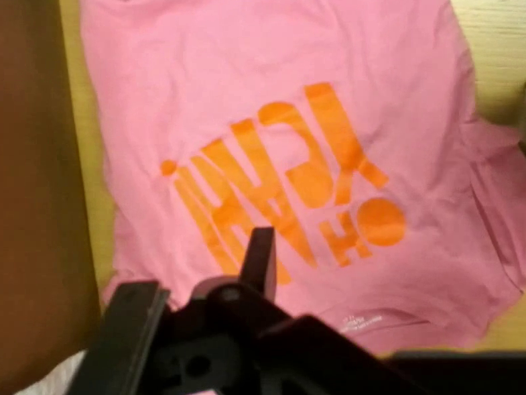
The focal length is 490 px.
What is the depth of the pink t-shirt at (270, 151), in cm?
35.2
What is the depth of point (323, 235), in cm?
36.6
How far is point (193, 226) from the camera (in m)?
0.372
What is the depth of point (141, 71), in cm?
35.1
